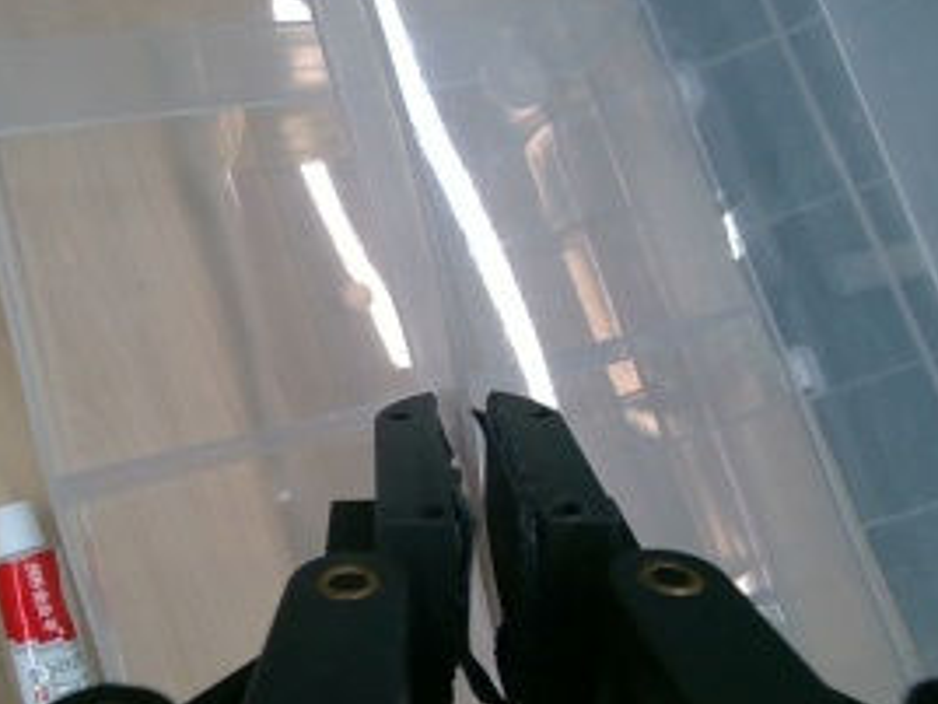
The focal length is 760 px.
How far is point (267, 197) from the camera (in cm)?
31.5
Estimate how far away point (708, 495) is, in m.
0.33
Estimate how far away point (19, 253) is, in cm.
28.2
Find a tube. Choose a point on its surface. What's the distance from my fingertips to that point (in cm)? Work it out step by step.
Where the fingertips would meet: pixel (457, 447), depth ≈ 11.2 cm
Tube: pixel (40, 604), depth ≈ 23.7 cm
Ahead = object depth - fingertip depth = 23.7 - 11.2 = 12.5 cm
Right of the fingertips ≈ -12.0 cm
Down from the fingertips ≈ 5.6 cm
Distance = √(ahead² + right² + down²) = √(12.5² + (-12.0)² + 5.6²) = 18.2 cm
